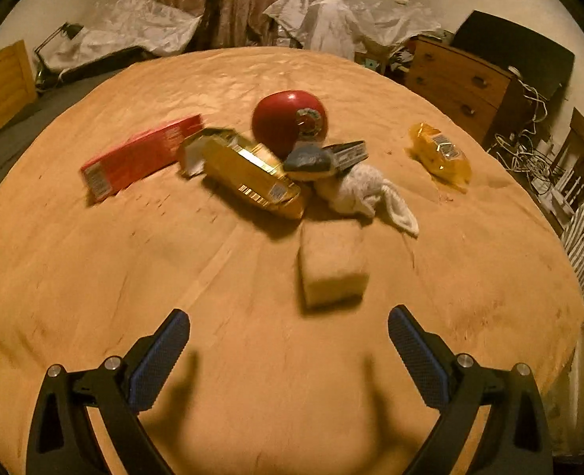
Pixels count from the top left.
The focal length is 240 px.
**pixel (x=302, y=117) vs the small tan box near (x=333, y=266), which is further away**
pixel (x=302, y=117)

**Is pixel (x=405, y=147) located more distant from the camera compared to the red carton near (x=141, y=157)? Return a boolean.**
true

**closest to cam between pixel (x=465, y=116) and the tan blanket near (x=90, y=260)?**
tan blanket near (x=90, y=260)

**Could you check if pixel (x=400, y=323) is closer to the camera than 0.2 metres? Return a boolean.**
true

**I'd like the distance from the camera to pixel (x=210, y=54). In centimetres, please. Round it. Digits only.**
78

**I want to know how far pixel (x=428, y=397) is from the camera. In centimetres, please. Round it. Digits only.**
6

